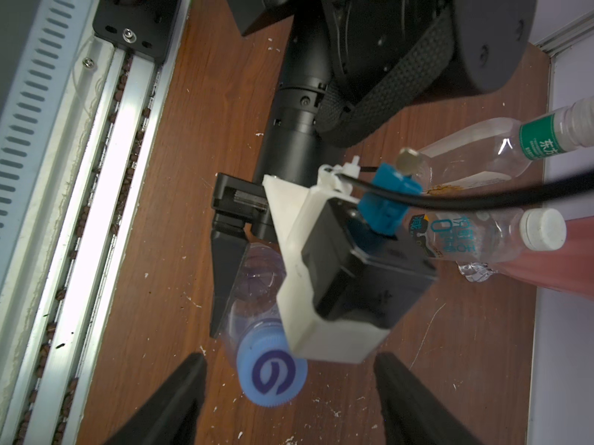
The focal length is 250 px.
gripper-frame vertical shift to the blue-labelled bottle at pixel (x=272, y=374) (cm; positive means down)	+3.0
side shift to align with the blue-labelled bottle at pixel (x=272, y=374) (cm; positive means right)	-0.5
the white cap at pixel (x=541, y=226) forward separation from fingertips along the gripper's pointing direction (cm)	16.9
